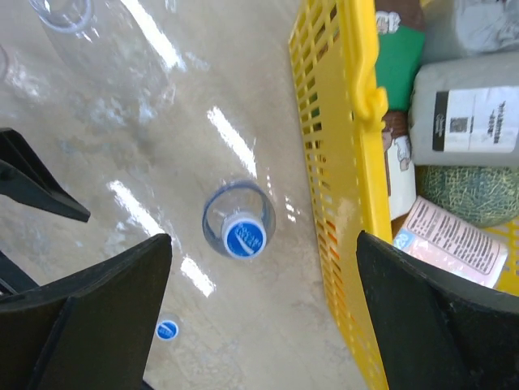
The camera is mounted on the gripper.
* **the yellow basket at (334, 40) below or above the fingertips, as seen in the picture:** above
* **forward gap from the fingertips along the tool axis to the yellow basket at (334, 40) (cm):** 16.5
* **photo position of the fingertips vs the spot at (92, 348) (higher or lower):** higher
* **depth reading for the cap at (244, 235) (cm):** 21.2
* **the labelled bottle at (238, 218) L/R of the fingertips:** left
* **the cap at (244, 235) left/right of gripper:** left
